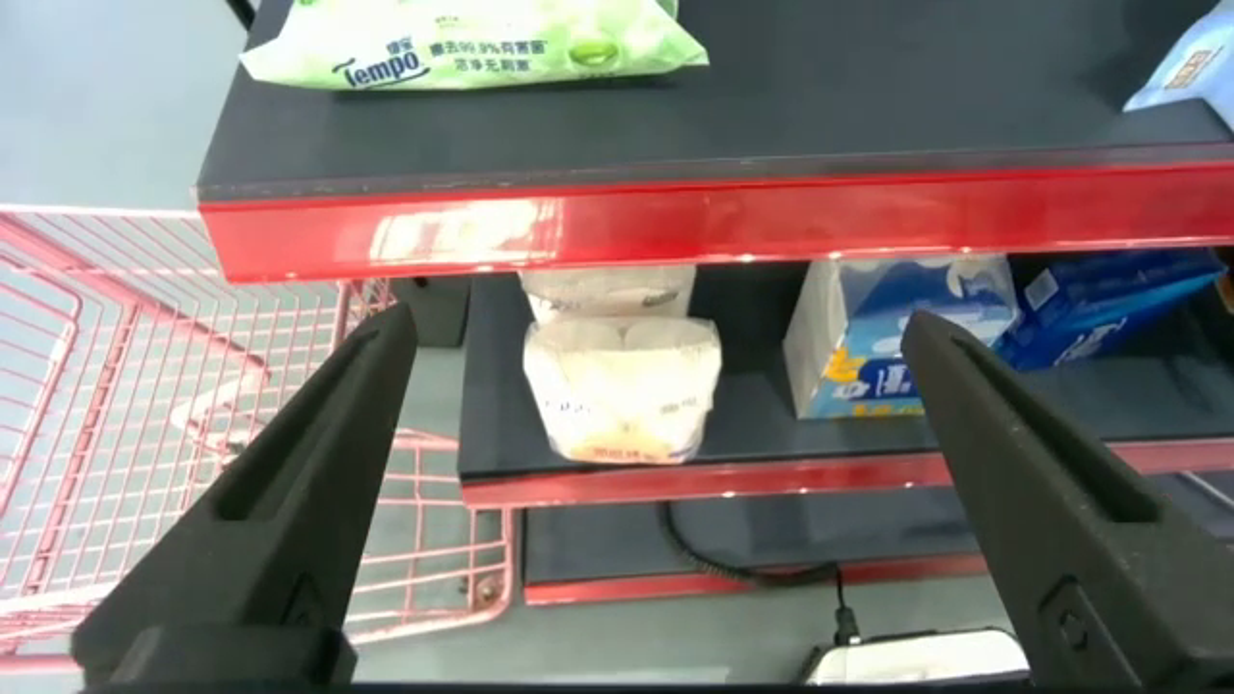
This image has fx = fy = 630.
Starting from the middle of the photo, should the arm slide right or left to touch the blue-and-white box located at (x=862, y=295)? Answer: right
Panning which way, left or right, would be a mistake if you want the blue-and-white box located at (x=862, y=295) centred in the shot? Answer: left
